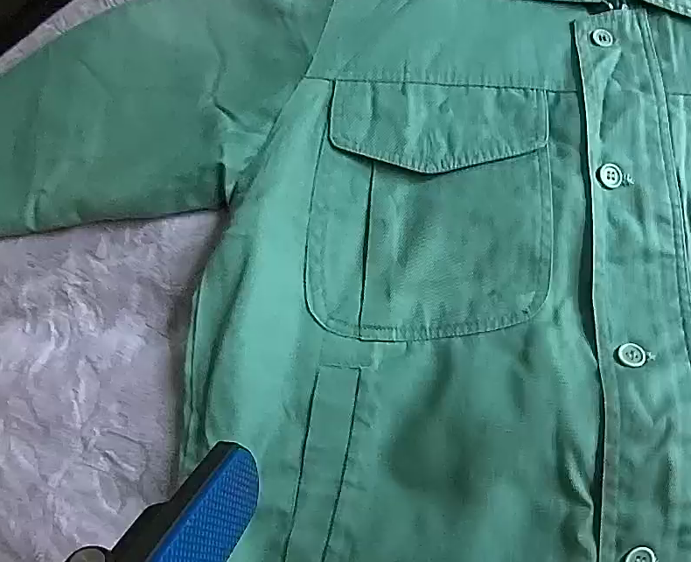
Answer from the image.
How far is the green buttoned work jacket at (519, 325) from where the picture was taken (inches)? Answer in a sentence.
The distance from the camera to the green buttoned work jacket at (519, 325) is 11.7 in.

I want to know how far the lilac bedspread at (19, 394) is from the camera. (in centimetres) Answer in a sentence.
Relative to the camera, the lilac bedspread at (19, 394) sits at a depth of 37.3 cm.

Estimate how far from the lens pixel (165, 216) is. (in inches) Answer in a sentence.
The distance from the camera to pixel (165, 216) is 14.5 in.

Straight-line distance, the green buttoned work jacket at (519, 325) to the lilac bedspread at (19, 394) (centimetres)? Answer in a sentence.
The vector from the green buttoned work jacket at (519, 325) to the lilac bedspread at (19, 394) has a length of 37.9 cm.

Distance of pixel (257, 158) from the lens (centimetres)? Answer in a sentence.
Relative to the camera, pixel (257, 158) sits at a depth of 34.1 cm.

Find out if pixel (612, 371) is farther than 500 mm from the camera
No

